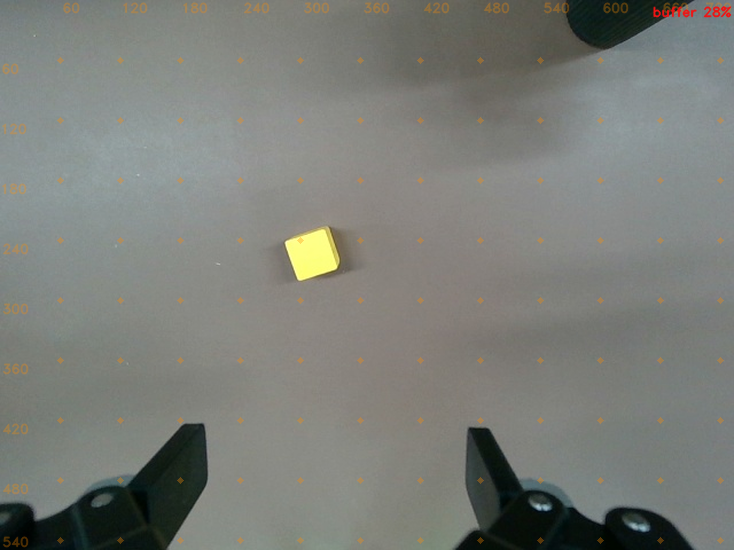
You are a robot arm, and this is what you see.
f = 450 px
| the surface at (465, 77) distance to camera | 517 mm |
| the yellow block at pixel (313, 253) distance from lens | 510 mm |
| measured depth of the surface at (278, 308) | 574 mm |
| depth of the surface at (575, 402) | 598 mm |
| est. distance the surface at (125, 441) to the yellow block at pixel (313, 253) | 390 mm |
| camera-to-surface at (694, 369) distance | 588 mm |
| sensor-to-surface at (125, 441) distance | 612 mm |
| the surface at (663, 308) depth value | 572 mm |
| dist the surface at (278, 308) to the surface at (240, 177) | 171 mm |
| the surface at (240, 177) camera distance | 541 mm |
